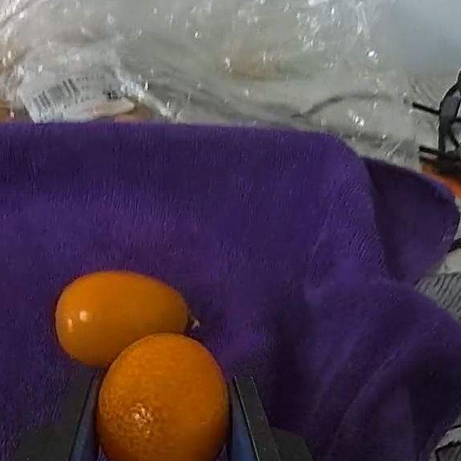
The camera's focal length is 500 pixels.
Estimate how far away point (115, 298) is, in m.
0.150
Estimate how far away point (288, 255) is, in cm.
18.9
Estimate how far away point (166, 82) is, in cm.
23.4
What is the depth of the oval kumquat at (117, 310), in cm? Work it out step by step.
Actual size ≈ 3.9 cm
Endpoints: (57, 338), (171, 287)
Size in the image = √((171 − 57)² + (338 − 287)²) = 125 px
Distance = focal length × actual size / size in the image = 500 × 3.9 / 125 = 15.6 cm
